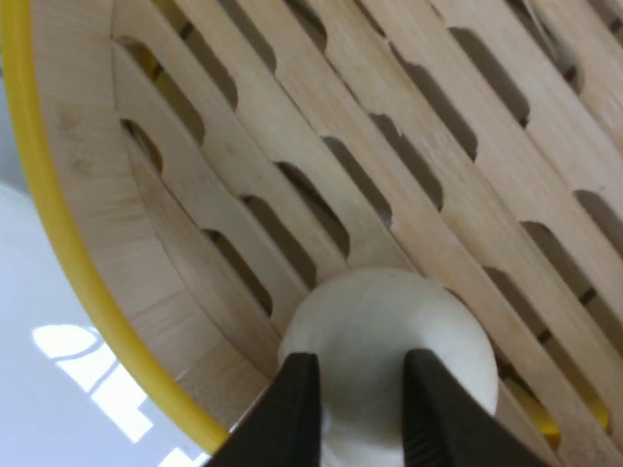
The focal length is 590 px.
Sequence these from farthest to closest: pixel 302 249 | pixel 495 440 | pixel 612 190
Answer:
pixel 302 249 → pixel 612 190 → pixel 495 440

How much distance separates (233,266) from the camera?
169 millimetres

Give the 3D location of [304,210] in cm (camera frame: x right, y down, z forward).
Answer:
(-0.2, -0.6, 16.0)

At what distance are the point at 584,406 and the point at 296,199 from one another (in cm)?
9.1

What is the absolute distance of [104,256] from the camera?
0.139 m

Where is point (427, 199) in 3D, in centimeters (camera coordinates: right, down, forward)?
(3.0, -0.9, 15.1)

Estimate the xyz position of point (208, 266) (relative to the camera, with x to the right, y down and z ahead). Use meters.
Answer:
(-0.029, 0.009, 0.167)

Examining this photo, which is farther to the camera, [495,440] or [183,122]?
[183,122]

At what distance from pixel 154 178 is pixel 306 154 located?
4.4 centimetres

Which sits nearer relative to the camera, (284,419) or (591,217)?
(284,419)

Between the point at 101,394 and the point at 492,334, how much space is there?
0.446 feet

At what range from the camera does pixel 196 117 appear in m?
0.165

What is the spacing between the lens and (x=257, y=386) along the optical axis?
0.158m

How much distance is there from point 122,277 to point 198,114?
5.1 centimetres

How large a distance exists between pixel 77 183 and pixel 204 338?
5.0cm

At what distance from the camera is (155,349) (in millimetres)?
135

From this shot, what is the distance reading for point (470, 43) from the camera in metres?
0.145

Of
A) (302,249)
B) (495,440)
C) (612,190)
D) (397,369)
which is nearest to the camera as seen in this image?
(495,440)

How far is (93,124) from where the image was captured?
0.503 ft

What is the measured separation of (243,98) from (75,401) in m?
0.126

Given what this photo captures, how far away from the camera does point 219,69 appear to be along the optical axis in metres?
0.162

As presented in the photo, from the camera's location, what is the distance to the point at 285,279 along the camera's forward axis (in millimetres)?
163
